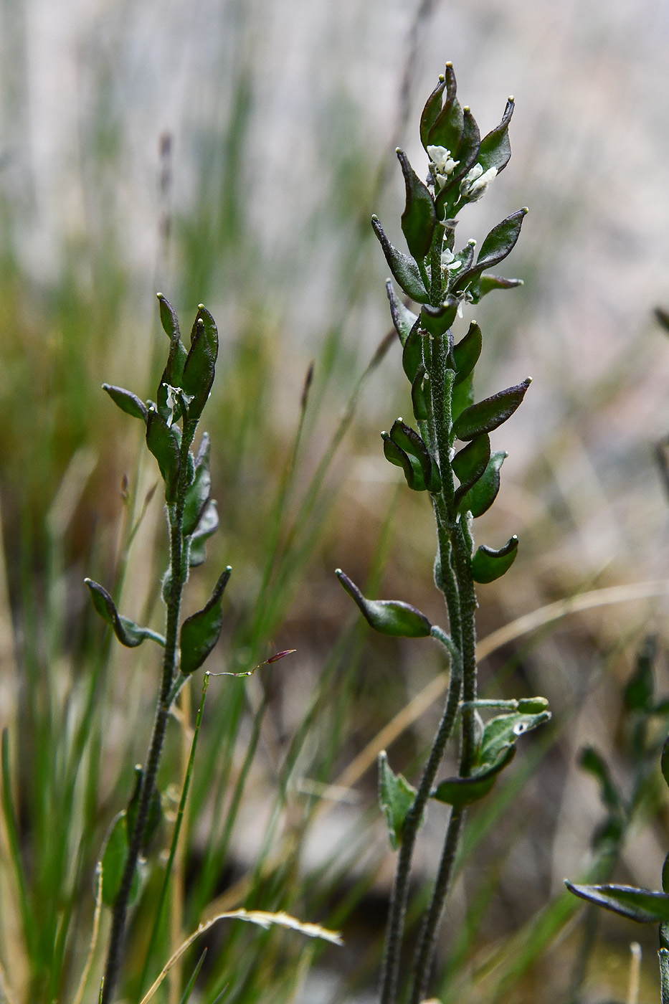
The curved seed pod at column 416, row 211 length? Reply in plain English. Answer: Roughly 1.0cm.
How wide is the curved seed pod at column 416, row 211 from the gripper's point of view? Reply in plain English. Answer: I'd say 0.3cm.
